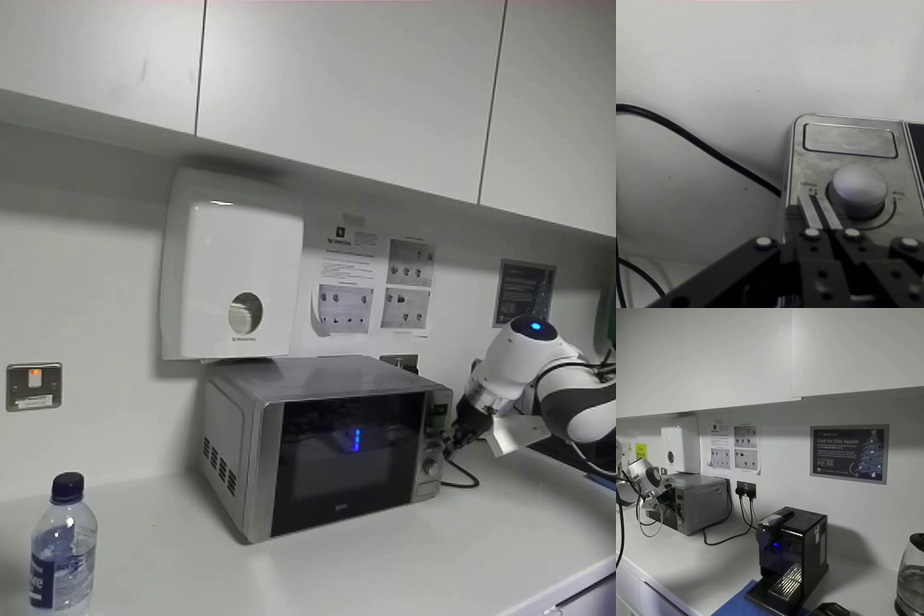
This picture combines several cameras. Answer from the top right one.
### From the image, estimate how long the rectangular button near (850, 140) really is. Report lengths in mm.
61 mm

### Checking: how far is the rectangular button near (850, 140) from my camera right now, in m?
0.225 m

